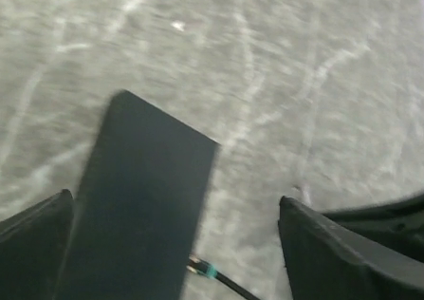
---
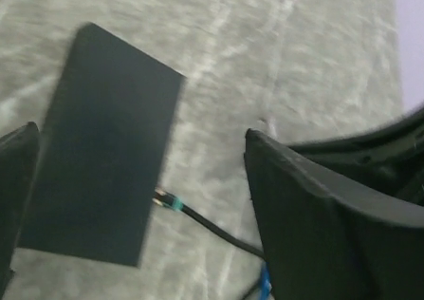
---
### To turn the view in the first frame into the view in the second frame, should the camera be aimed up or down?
Down.

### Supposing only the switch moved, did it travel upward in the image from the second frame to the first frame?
No.

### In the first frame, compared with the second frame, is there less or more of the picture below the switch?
Less.

